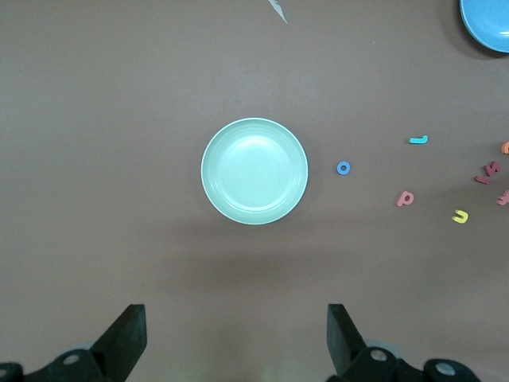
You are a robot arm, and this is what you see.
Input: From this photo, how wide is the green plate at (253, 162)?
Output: 19.5 centimeters
